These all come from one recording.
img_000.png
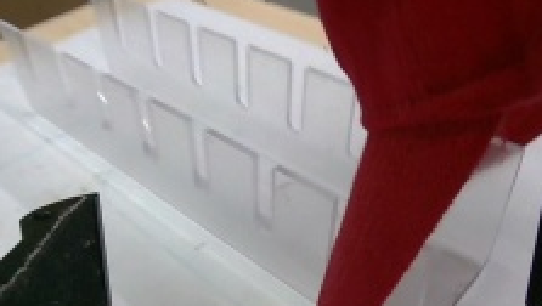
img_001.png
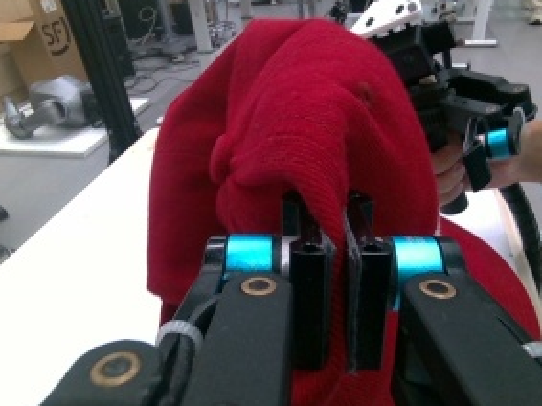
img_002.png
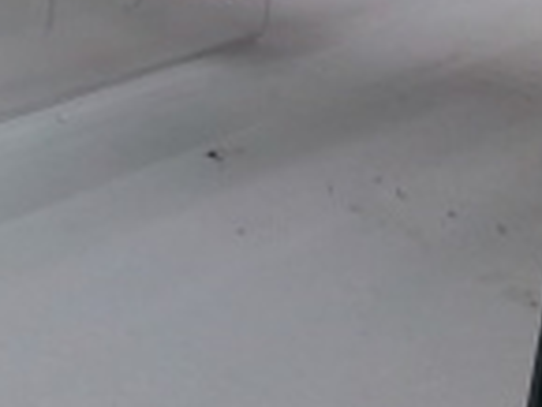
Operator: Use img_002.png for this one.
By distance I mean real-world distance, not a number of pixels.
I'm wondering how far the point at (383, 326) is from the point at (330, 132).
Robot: 0.102 meters
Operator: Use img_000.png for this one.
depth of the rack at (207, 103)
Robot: 0.324 meters
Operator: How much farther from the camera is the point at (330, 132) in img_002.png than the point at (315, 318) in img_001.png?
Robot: 0.209 meters
